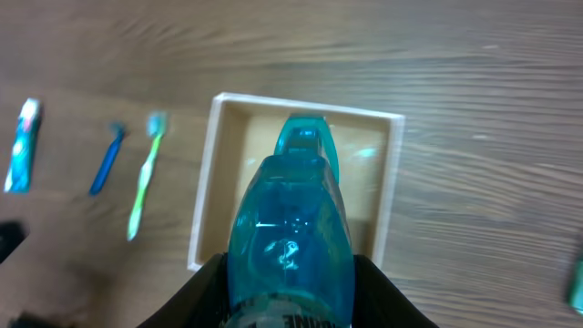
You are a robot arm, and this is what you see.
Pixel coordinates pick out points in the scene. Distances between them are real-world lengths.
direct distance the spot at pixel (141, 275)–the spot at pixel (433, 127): 46 cm
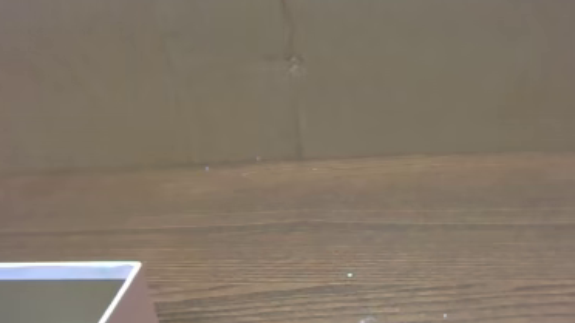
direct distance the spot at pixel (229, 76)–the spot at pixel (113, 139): 19 cm
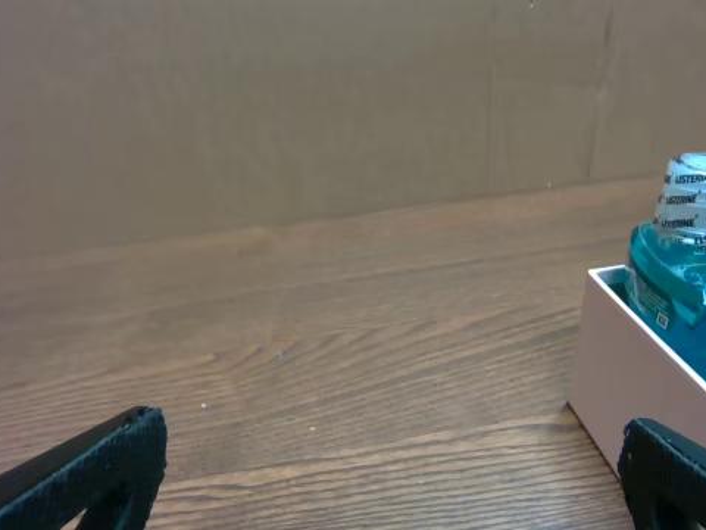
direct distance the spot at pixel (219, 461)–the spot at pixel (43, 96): 44 cm
